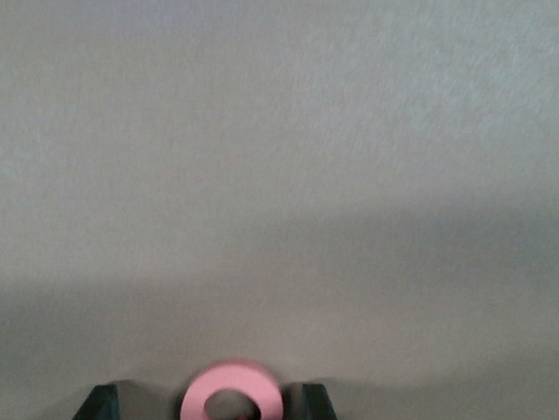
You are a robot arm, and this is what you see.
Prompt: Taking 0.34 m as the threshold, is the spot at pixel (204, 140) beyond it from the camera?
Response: Nope.

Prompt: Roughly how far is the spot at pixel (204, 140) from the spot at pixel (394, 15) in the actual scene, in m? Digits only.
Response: 0.072

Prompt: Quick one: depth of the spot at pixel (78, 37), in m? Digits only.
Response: 0.147

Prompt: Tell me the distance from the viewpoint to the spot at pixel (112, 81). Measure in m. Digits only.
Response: 0.148

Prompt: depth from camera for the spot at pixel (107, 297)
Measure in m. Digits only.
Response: 0.150

